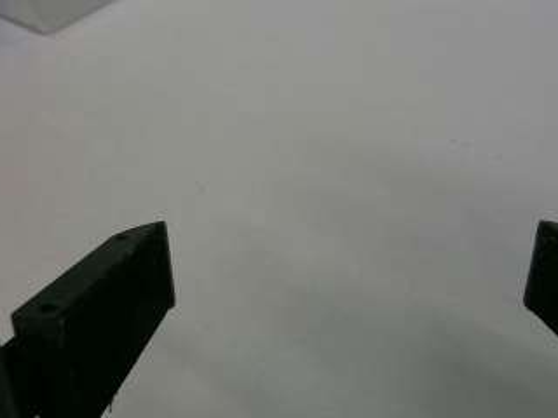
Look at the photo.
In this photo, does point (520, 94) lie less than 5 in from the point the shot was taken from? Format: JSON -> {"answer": false}
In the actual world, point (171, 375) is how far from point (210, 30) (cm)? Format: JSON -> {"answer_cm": 20.8}
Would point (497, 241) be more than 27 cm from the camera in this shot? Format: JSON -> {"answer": false}
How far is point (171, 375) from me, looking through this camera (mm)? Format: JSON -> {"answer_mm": 123}
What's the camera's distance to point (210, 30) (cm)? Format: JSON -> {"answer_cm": 24.6}
